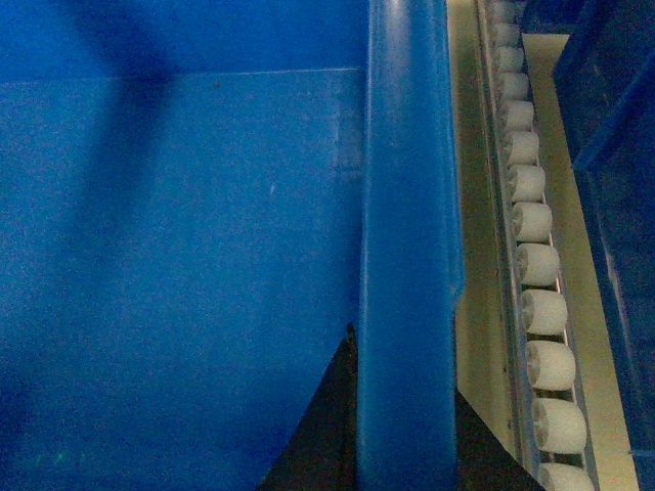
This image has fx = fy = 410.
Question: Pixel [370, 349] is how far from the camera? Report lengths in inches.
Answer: Approx. 3 in.

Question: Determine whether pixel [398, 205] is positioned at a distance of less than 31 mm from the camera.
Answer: No.

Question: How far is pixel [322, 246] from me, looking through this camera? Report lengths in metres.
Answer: Approx. 0.26 m.

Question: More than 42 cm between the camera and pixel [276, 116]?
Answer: No.

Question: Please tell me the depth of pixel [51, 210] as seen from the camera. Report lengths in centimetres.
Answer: Approx. 28 cm.

